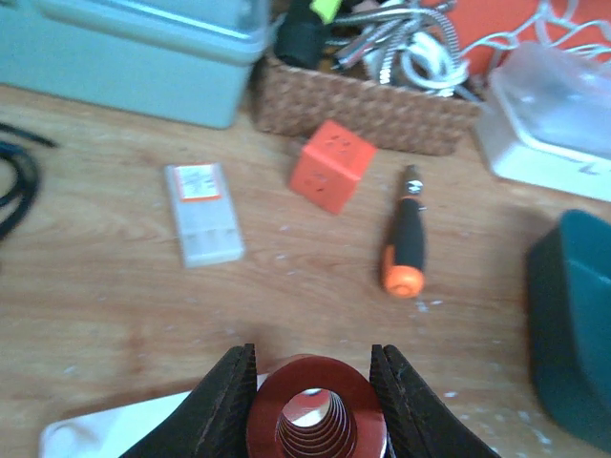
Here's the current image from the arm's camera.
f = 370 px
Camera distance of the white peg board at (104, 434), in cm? 21.2 centimeters
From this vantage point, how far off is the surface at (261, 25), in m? 0.313 meters
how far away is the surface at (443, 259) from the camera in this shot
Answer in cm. 39.8 centimeters
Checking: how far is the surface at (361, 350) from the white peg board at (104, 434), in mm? 188 millimeters
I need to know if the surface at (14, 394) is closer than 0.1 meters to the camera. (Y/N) N
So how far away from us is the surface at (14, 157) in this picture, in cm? 29.5 centimeters
